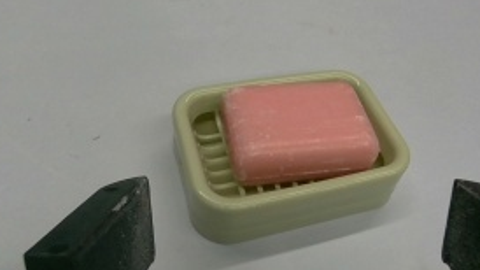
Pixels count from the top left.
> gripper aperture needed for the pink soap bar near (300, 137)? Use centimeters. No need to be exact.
I'd put it at 7 cm.
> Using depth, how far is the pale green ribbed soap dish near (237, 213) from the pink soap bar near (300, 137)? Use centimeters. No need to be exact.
Somewhere around 5 cm.
